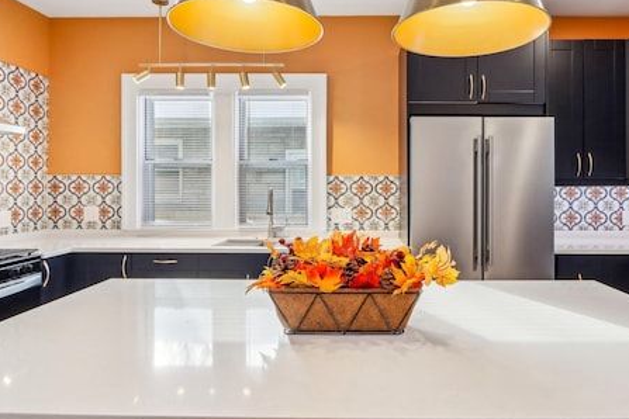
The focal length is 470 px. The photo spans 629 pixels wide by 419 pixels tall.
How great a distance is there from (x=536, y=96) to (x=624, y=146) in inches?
30.4

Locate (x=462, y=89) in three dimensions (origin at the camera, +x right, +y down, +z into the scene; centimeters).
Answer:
(99, -81, 302)

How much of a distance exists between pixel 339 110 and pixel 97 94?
1.90m

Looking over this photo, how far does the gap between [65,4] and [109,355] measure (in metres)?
3.24

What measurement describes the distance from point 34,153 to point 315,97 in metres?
2.16

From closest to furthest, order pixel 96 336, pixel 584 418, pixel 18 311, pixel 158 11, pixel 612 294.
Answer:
pixel 584 418 < pixel 96 336 < pixel 612 294 < pixel 18 311 < pixel 158 11

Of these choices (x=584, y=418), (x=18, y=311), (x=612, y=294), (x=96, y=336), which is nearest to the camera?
(x=584, y=418)

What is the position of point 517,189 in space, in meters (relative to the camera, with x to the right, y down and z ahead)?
(1.31, -0.13, 2.91)

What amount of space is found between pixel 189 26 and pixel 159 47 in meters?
2.68

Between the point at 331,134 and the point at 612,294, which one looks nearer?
the point at 612,294

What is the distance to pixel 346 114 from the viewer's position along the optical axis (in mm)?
3598

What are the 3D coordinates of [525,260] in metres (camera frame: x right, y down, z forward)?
(1.36, 0.33, 2.93)

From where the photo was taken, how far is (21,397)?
3.05ft

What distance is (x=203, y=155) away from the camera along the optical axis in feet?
12.3

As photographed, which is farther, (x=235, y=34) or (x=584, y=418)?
(x=235, y=34)

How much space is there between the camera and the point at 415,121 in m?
2.95

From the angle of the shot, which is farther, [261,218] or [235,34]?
[261,218]

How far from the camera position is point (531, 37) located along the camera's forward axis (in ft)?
4.11

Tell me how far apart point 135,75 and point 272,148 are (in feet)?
3.72

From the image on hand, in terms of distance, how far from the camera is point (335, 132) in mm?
3616

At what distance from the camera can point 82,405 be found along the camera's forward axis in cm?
89

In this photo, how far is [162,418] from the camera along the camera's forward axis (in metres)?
0.84

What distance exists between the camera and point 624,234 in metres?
3.41
